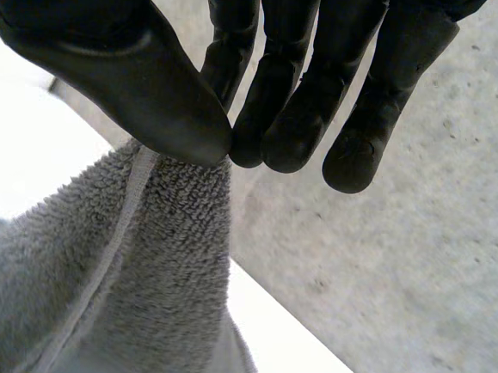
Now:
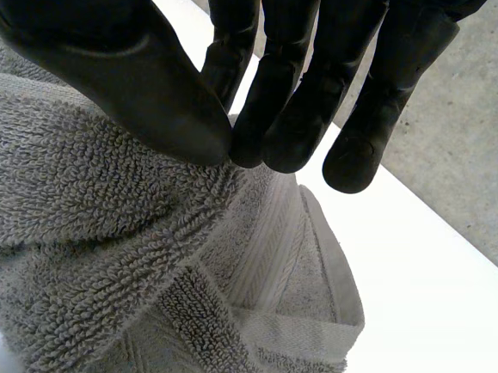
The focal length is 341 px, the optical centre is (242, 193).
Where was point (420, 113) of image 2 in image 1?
[332, 275]
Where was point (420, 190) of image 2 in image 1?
[340, 351]
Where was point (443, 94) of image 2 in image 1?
[349, 258]
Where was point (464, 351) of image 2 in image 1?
out of view
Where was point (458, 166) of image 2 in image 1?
[372, 327]
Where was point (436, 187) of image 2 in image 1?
[355, 349]
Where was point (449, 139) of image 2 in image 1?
[360, 301]
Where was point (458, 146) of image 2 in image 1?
[369, 308]
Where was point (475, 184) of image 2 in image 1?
[389, 346]
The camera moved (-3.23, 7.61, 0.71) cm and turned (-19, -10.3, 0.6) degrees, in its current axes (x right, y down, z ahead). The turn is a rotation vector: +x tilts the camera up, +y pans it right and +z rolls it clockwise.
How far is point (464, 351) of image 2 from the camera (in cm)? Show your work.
Same point in image 1: out of view, so can't triangulate
Depth ≈ 30.2 cm
